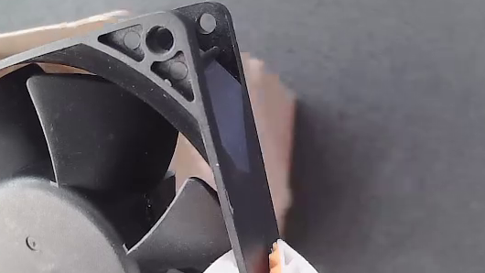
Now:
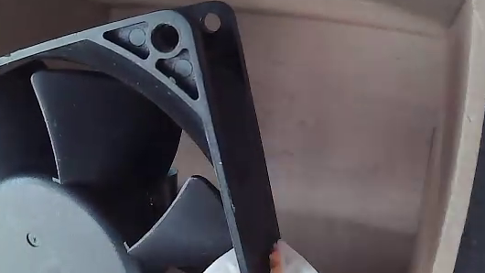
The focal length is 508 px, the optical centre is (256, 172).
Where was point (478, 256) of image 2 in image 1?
[322, 231]
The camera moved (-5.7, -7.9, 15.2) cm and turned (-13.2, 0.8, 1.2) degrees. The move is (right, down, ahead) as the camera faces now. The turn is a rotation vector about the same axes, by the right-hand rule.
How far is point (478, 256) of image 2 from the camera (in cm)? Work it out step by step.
Same point in image 1: (322, 231)
Lens distortion: too large to triangulate
Depth by eye ≈ 20.3 cm
